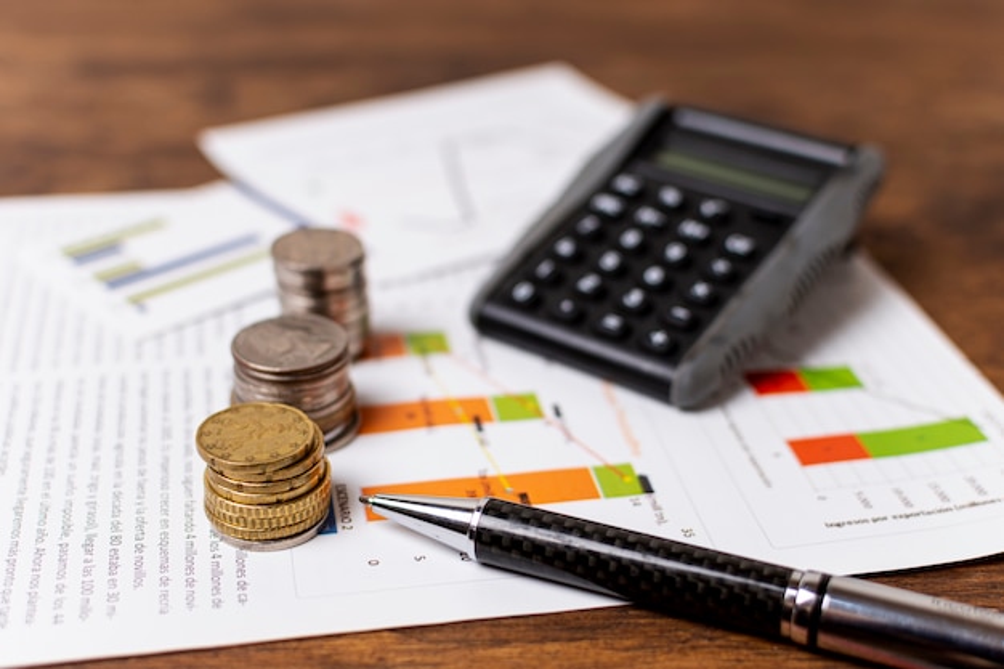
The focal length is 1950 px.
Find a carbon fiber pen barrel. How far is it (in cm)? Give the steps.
Position in the image: (632, 567)
Opposite edges: (478, 528), (783, 605)
Size in the image = sqrt((783 - 478)^2 + (605 - 528)^2) = 315 px
Real size: about 6.0 cm
Distance = focal length * real size / size in the image = 1950 * 6.0 / 315 = 37.1 cm
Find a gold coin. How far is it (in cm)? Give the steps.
Position in the image: (270, 509)
Opposite edges: (210, 514), (329, 501)
Size in the image = sqrt((329 - 210)^2 + (514 - 501)^2) = 120 px
Real size: about 2.3 cm
Distance = focal length * real size / size in the image = 1950 * 2.3 / 120 = 37.4 cm
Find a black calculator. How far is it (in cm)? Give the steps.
Position in the image: (677, 251)
Opposite edges: (494, 337), (876, 151)
Size in the image = sqrt((876 - 494)^2 + (337 - 151)^2) = 425 px
Real size: about 10.1 cm
Distance = focal length * real size / size in the image = 1950 * 10.1 / 425 = 46.3 cm
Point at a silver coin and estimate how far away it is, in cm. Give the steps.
Position in the image: (291, 344)
Opposite edges: (231, 348), (347, 340)
Size in the image = sqrt((347 - 231)^2 + (348 - 340)^2) = 116 px
Real size: about 2.5 cm
Distance = focal length * real size / size in the image = 1950 * 2.5 / 116 = 42.0 cm
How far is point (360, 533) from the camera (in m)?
0.39
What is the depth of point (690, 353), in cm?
43.2
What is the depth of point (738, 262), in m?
0.46
